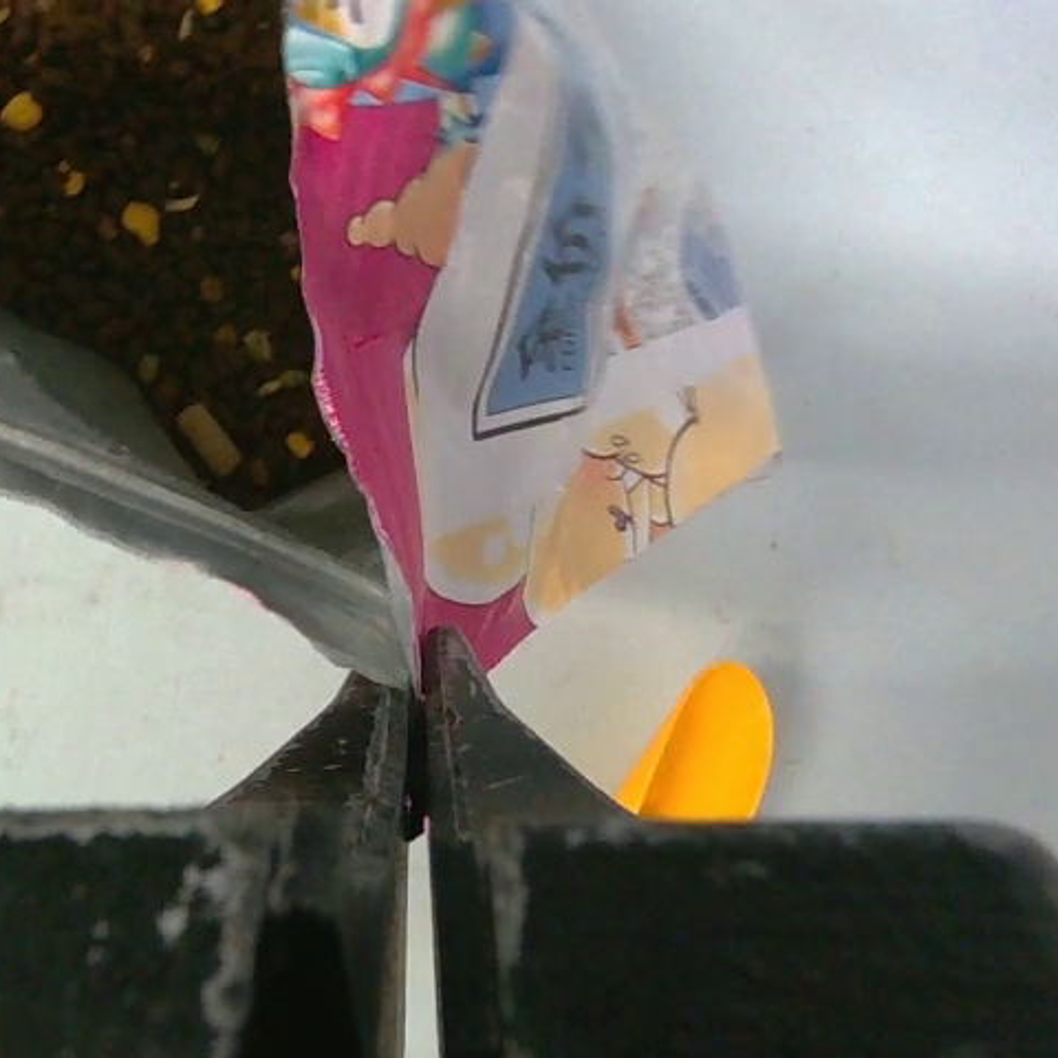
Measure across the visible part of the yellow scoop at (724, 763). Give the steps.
Actual size ≈ 5.0 cm
Endpoints: (664, 723), (763, 789)
Size in the image = √((763 − 664)² + (789 − 723)²) = 119 px
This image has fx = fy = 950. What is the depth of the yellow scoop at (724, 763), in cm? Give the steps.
Depth = focal length × actual size ÷ size in the image = 950 × 5.0 ÷ 119 = 39.9 cm
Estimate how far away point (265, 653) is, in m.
0.387
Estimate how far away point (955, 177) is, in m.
0.513
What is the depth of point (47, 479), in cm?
13.6
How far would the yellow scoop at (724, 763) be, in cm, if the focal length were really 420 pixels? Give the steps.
Depth = focal length × actual size ÷ size in the image = 420 × 5.0 ÷ 119 = 17.6 cm
